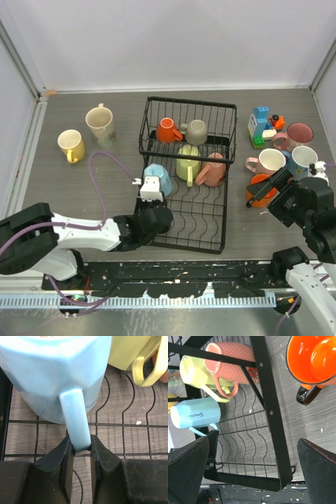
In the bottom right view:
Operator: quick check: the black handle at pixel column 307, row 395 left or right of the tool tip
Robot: Easy: right.
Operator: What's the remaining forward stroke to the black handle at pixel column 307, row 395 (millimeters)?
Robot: Something like 92 millimetres.
